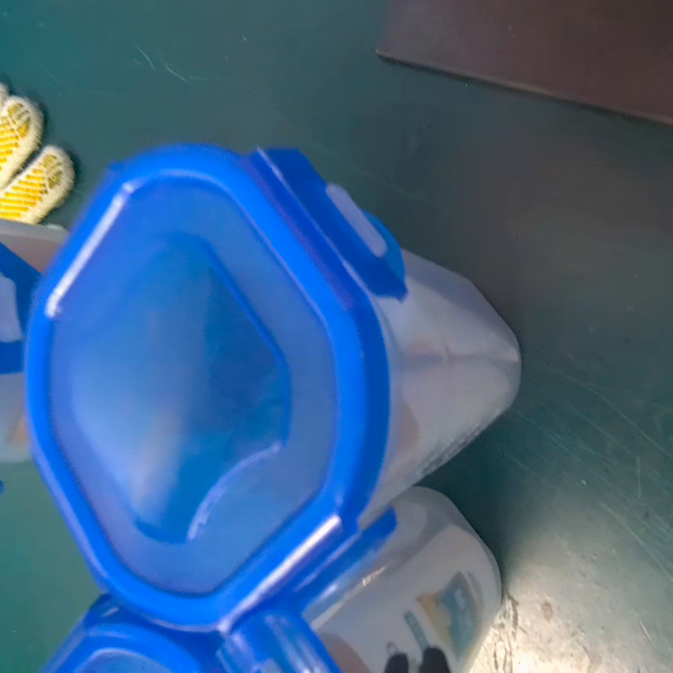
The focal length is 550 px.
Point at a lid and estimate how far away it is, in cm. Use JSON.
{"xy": [187, 268], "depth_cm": 11.1}
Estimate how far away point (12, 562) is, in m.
0.367
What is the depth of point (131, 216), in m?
0.113
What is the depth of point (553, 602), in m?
0.223
